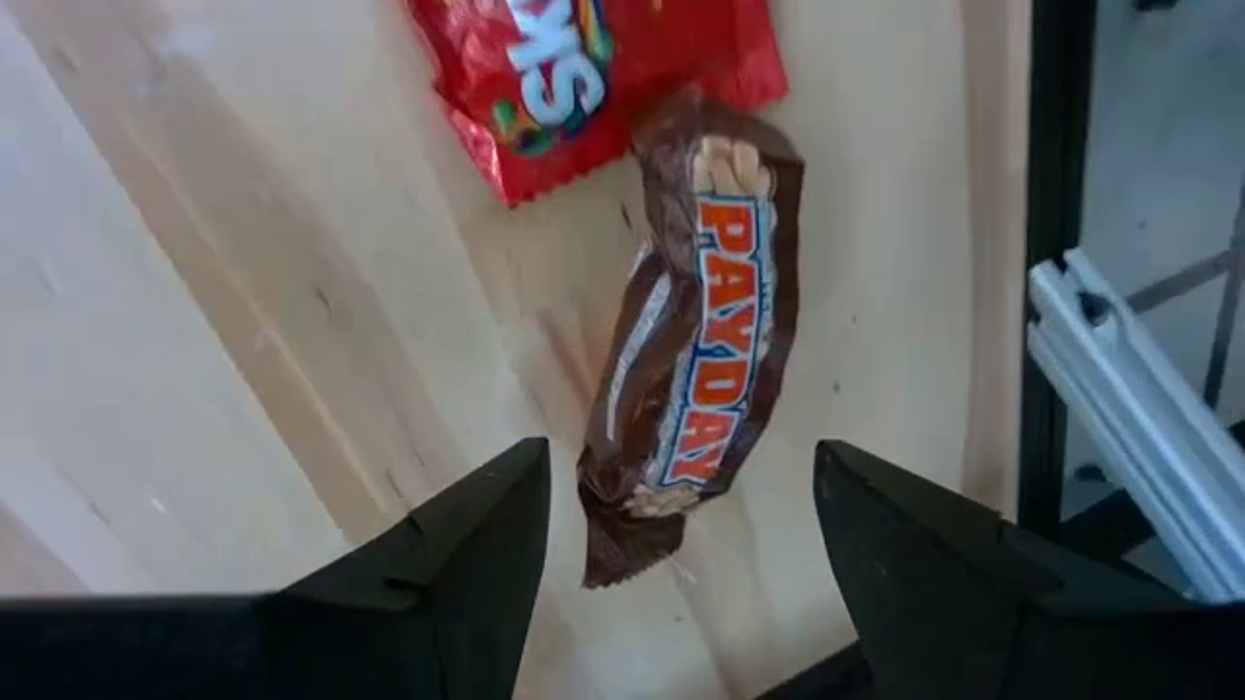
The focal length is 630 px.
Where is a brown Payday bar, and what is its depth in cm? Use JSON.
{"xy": [689, 387], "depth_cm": 11.4}
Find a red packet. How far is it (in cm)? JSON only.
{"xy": [555, 67], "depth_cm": 10.5}
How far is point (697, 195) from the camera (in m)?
0.109
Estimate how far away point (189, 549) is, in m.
0.124
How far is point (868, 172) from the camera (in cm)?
14.8
